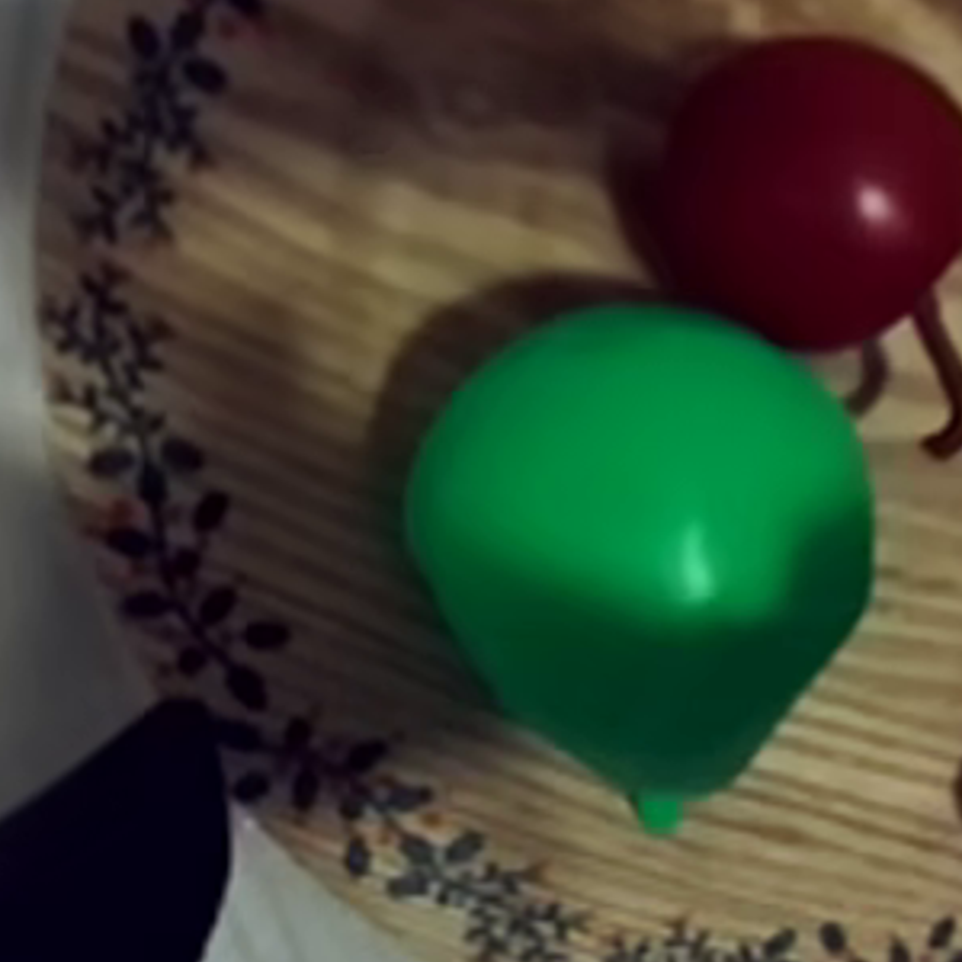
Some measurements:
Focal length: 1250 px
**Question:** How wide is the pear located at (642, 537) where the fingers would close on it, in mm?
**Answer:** 64 millimeters.

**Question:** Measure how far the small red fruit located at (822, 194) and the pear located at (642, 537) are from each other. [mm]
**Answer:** 54 millimeters.

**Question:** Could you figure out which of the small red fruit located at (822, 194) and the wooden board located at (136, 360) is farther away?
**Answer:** The wooden board.

